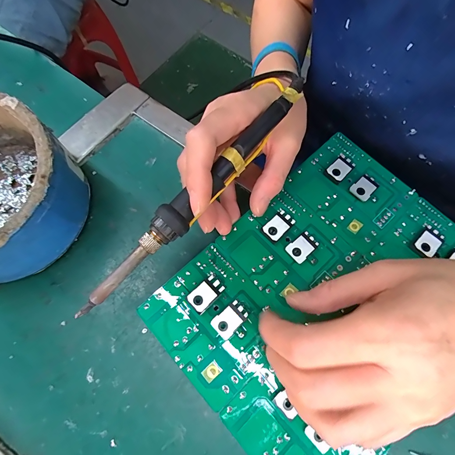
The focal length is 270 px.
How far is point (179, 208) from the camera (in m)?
0.166
